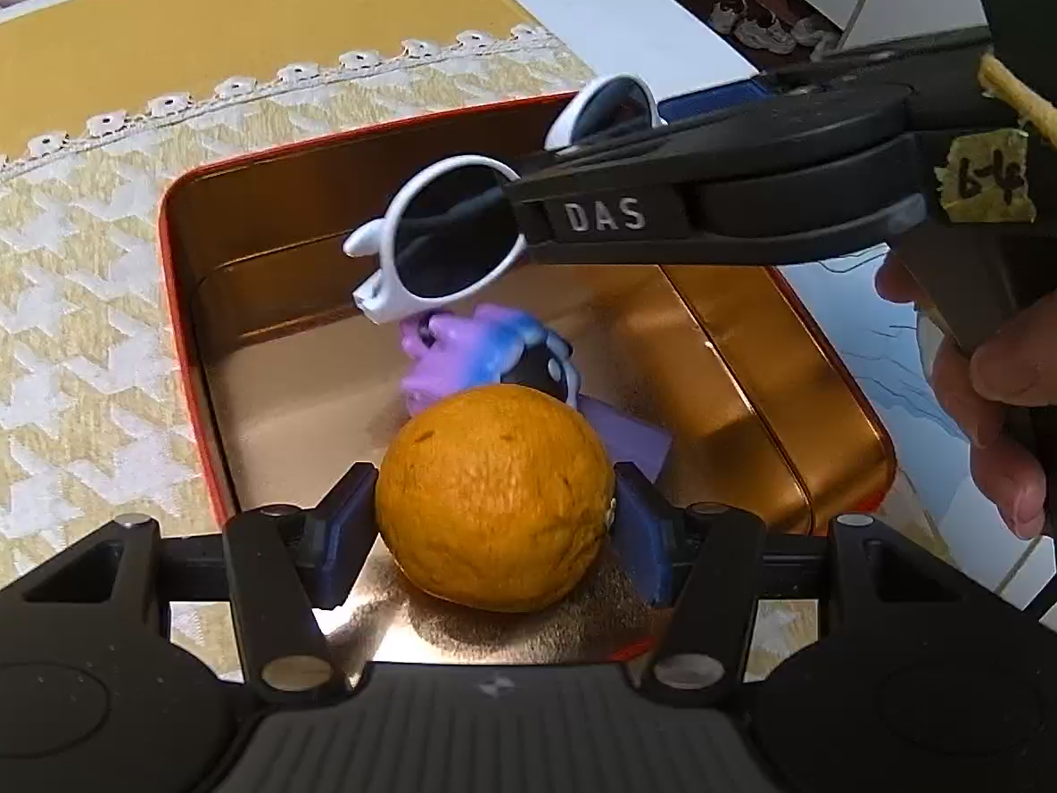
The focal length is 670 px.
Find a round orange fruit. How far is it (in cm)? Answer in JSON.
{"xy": [498, 485], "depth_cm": 12.3}
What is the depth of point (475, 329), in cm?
19.0
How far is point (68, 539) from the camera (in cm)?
18.5
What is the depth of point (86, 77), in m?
0.312
